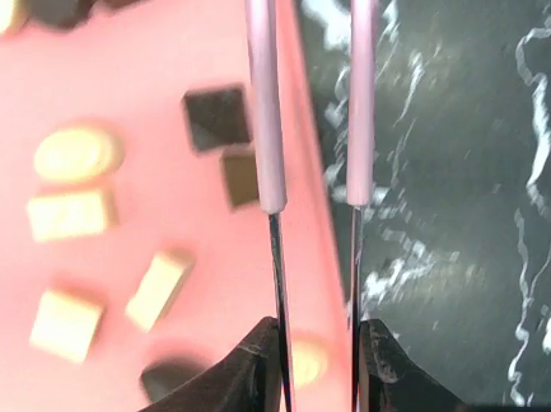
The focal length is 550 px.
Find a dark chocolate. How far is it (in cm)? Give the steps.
Location: (218, 125)
Opposite edges: (212, 91), (222, 145)
Apparent span = √((222 - 212)² + (145 - 91)²) = 55 px
Real span ≈ 2.3 cm
Depth = focal length × real span / apparent span = 550 × 2.3 / 55 = 23.0 cm
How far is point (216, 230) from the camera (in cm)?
26.4
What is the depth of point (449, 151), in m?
0.262
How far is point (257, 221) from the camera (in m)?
0.264
